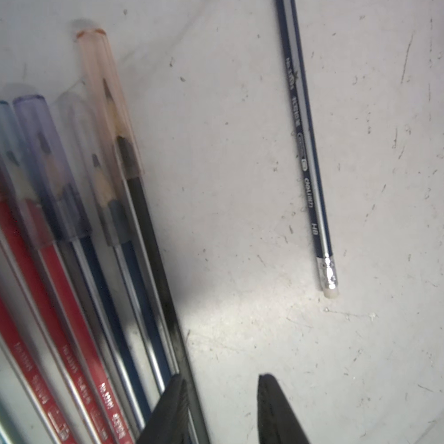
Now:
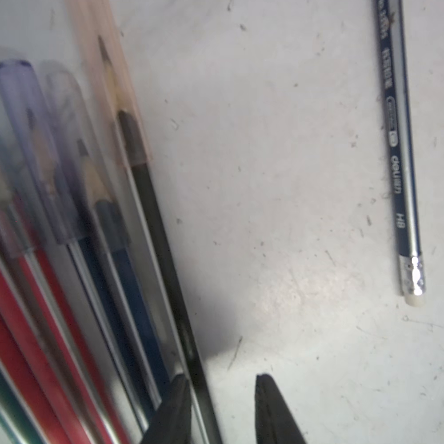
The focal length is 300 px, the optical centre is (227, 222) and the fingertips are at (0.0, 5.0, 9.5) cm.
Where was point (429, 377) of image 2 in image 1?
[349, 359]
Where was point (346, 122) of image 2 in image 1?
[268, 152]
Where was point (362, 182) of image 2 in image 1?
[284, 199]
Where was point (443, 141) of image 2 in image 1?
[345, 166]
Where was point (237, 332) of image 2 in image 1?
[186, 326]
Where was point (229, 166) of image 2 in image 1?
[174, 187]
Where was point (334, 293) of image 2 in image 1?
[266, 290]
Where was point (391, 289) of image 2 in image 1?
[313, 285]
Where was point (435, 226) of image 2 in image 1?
[345, 233]
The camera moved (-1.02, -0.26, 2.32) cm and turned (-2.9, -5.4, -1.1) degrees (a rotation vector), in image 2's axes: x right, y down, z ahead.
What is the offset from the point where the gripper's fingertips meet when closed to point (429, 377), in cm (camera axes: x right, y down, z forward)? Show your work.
Match in image 1: (349, 359)
Lens distortion: small
Corrected for the turn = (349, 359) rotated by (2.9, 5.4, 1.1) degrees = (378, 349)
Parallax in x = 378 − 429 = -51 px
Pixels from centre = 378 − 227 = 151 px
Depth = (focal length × move right − pixels from centre × move ahead) ÷ parallax = (300 × (-1.02) − 151 × 2.32) ÷ (-51) = (-306 − 350.32) ÷ (-51) = -656.32 ÷ (-51) = 12.9 cm
Right of the camera ≈ 8.7 cm
Down from the camera ≈ 6.3 cm
Offset = (right, down, depth) − fingertips = (8.7, 6.3, 12.9) − (0.0, 5.0, 9.5) = (8.7, 1.3, 3.4) cm
Between the fingers? no
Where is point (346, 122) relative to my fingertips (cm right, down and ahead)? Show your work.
Match in image 1: (268, 152)
Lens distortion: small
Corrected for the turn = (268, 152) rotated by (2.9, 5.4, 1.1) degrees = (300, 135)
Parallax in x = 300 − 346 = -46 px
Pixels from centre = 300 − 227 = 73 px
Depth = (focal length × move right − pixels from centre × move ahead) ÷ parallax = (300 × (-1.02) − 73 × 2.32) ÷ (-46) = (-306 − 169.36) ÷ (-46) = -475.36 ÷ (-46) = 10.3 cm
Right of the camera ≈ 4.1 cm
Down from the camera ≈ -3.2 cm
Offset = (right, down, depth) − fingertips = (4.1, -3.2, 10.3) − (0.0, 5.0, 9.5) = (4.1, -8.2, 0.8) cm
Between the fingers? no
